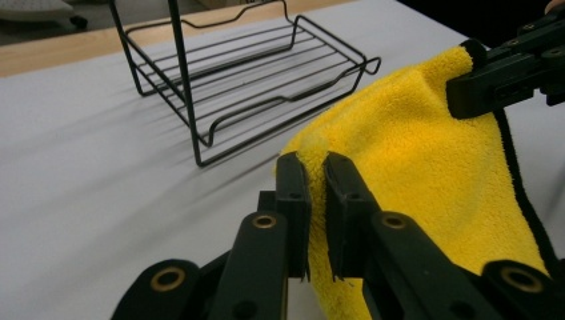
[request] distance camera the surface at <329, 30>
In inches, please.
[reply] 17.1 in.
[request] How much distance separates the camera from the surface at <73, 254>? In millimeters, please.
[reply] 174 mm.
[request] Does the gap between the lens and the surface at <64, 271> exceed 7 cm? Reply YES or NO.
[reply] YES.
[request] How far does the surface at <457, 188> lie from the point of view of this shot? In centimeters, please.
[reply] 15.4 cm.
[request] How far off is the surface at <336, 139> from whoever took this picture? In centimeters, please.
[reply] 12.4 cm.
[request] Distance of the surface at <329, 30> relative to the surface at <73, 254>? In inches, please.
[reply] 16.2 in.
